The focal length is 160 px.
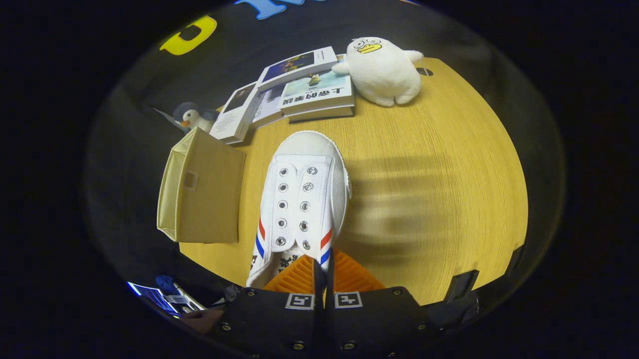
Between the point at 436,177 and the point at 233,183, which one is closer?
the point at 436,177

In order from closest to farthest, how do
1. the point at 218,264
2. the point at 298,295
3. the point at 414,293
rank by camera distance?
1. the point at 298,295
2. the point at 414,293
3. the point at 218,264

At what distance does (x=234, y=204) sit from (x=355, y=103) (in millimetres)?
407

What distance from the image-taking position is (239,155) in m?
0.391

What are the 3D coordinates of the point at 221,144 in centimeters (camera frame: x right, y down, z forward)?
(-25.2, -11.4, 33.1)

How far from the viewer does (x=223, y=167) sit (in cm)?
33.6

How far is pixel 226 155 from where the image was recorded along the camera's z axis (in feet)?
1.141

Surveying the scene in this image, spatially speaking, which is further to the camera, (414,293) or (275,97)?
(275,97)

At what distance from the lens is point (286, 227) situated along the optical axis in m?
0.122

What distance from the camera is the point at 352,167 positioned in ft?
0.975

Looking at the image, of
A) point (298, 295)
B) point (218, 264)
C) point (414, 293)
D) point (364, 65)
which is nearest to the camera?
point (298, 295)

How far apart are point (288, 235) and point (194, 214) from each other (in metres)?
0.259

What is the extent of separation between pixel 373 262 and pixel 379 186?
0.148 meters

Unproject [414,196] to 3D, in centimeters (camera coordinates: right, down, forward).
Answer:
(15.2, 2.0, 24.8)

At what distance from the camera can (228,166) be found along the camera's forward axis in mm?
353

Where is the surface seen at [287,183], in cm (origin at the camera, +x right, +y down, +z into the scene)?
(-3.0, -0.2, 13.0)

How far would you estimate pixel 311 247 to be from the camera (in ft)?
0.379

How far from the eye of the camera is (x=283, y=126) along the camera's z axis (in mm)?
387

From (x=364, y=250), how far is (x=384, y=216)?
0.074m

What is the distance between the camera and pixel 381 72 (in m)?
0.210

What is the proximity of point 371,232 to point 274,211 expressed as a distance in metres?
0.185

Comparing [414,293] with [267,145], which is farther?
[267,145]

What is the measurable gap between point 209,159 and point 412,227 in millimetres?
431
